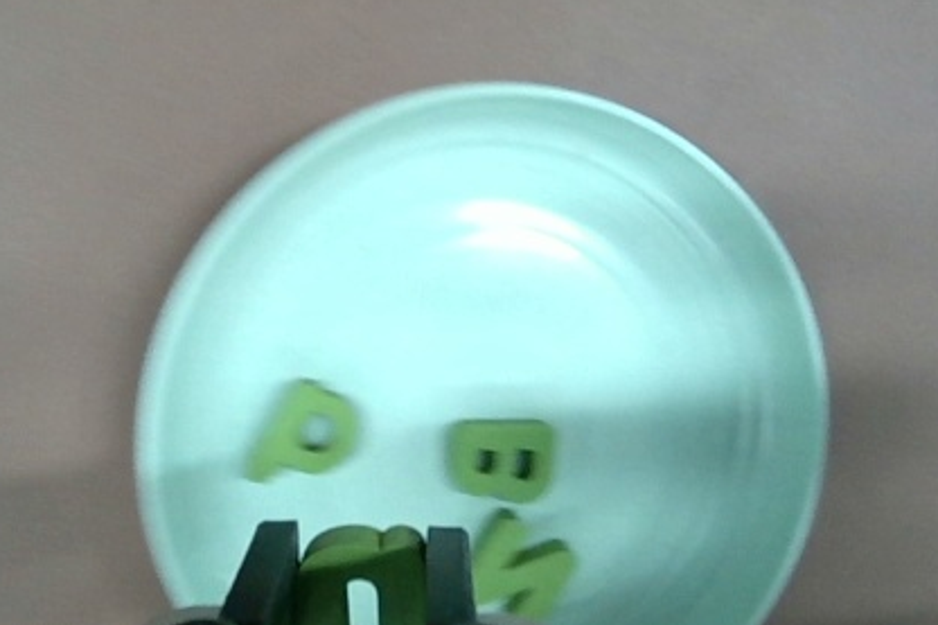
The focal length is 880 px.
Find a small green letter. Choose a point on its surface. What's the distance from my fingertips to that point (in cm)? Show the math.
Where the fingertips would meet: at (360, 602), depth ≈ 16.4 cm
Small green letter: at (501, 459), depth ≈ 25.9 cm
Forward = object depth − fingertip depth = 25.9 − 16.4 = 9.5 cm
Right of the fingertips ≈ 3.6 cm
Down from the fingertips ≈ -0.7 cm
Straight-line distance = √(forward² + right² + down²) = √(9.5² + 3.6² + (-0.7)²) = 10.2 cm
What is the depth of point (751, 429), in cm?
27.0
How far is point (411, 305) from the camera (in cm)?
25.8
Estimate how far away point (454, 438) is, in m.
0.261
